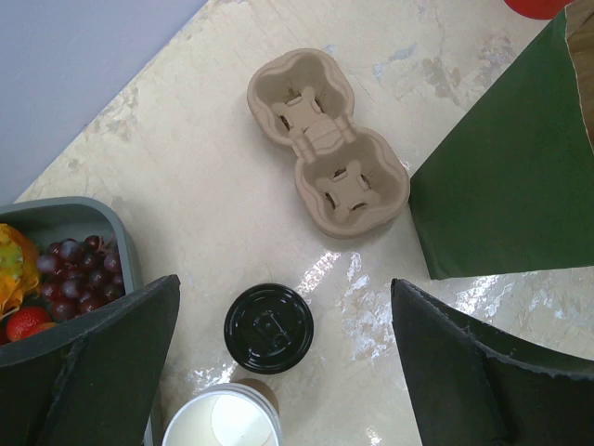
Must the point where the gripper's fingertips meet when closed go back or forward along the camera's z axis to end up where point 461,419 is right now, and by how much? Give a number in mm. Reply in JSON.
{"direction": "back", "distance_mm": 65}

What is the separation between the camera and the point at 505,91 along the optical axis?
0.193 metres

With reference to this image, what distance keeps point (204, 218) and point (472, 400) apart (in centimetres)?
38.2

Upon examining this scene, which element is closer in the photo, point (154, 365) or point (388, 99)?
point (154, 365)

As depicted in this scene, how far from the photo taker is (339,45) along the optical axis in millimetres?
465

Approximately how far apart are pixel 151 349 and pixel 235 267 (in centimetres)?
29.4

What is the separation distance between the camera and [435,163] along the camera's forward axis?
12.14 inches

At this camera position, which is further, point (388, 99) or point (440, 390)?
point (388, 99)

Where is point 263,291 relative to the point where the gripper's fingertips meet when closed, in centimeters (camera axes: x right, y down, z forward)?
(-3.2, 4.1, 21.7)

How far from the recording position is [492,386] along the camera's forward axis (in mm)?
70

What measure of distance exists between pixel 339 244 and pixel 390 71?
9.11 inches

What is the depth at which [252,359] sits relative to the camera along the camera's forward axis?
36.0 centimetres

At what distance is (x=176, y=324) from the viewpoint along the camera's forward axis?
0.401 metres

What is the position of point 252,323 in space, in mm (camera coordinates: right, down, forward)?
(-51, 100, 369)

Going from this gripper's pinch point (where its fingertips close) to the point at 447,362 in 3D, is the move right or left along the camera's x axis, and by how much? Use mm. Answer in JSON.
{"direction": "right", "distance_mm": 45}

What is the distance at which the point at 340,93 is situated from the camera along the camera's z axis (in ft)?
1.272

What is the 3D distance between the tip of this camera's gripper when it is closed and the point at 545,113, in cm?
14.5

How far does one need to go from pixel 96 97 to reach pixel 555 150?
48.3 centimetres

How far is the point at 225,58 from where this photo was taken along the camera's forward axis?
469 mm

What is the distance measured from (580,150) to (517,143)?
0.042m

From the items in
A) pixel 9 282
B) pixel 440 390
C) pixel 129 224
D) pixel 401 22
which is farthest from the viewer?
pixel 401 22

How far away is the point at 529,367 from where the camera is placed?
0.209ft

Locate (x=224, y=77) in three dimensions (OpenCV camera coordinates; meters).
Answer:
(-0.101, -0.191, 0.463)

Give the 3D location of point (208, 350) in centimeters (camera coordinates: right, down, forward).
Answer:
(-10.3, 13.6, 39.4)

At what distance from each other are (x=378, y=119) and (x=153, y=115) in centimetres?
28.2

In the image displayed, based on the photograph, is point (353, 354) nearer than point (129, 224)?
Yes

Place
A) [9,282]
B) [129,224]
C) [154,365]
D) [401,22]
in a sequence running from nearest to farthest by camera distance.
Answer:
[154,365]
[9,282]
[129,224]
[401,22]
